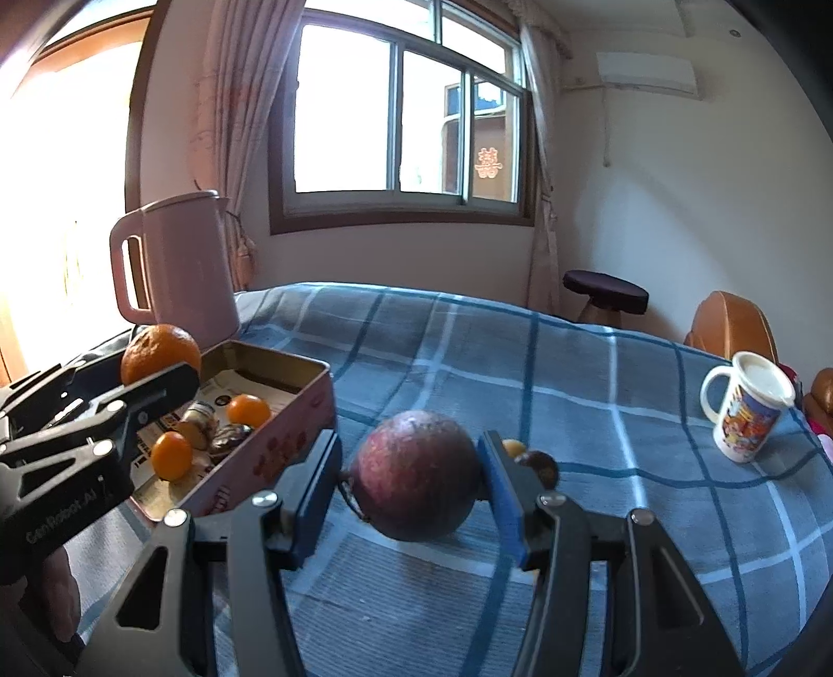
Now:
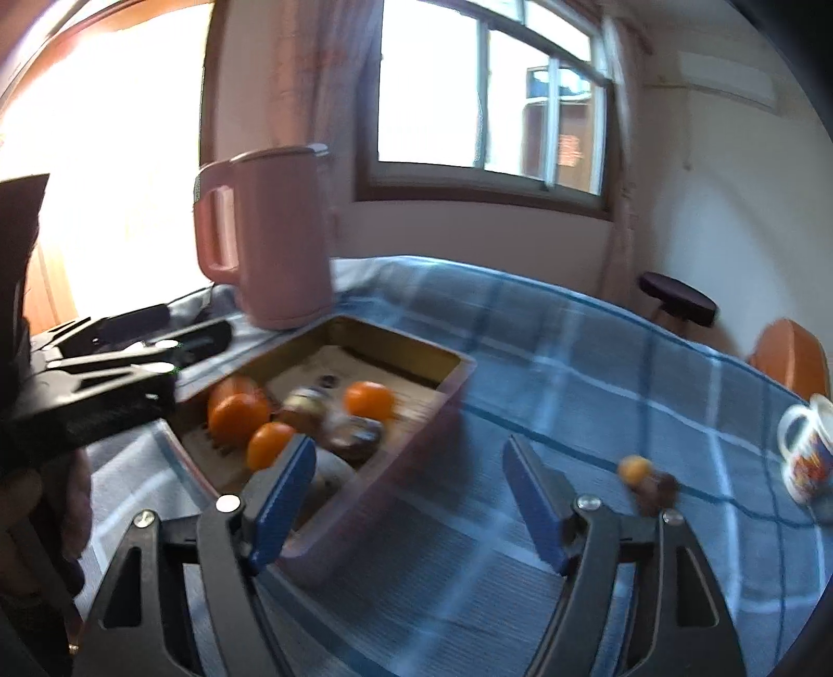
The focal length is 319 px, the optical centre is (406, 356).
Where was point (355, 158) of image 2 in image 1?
[268, 192]
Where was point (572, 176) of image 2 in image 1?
[494, 187]
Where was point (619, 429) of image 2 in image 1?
[495, 417]
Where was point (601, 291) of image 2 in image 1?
[527, 295]
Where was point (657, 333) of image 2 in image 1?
[544, 321]
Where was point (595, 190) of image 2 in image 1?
[514, 198]
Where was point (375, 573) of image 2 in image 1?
hidden
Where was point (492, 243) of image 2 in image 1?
[411, 262]
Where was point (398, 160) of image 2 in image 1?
[313, 190]
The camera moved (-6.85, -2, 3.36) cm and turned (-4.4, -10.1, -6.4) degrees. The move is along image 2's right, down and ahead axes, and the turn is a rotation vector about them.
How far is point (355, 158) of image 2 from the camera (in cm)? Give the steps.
Same point in image 1: (268, 192)
Lens distortion: too large to triangulate
Depth ≈ 97.8 cm
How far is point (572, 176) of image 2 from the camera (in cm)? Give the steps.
Same point in image 1: (494, 187)
Lens distortion: too large to triangulate
Depth ≈ 165.9 cm
